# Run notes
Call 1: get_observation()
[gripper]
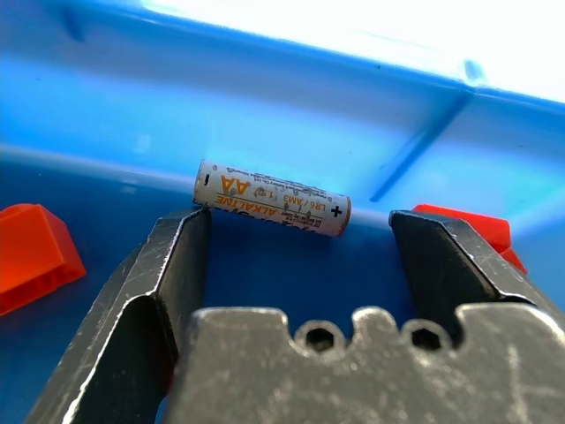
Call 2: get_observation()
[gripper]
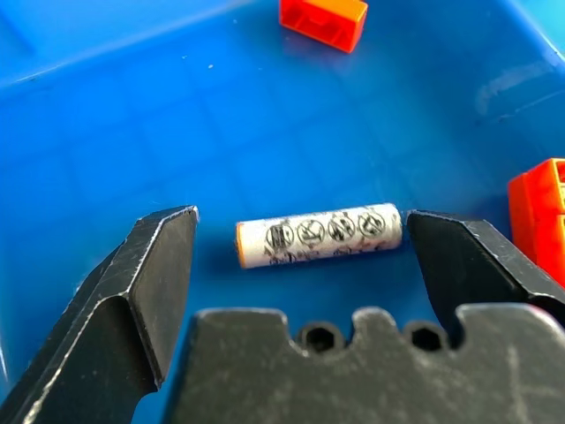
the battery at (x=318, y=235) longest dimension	4.9 centimeters.
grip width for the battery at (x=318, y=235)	1.4 centimeters.
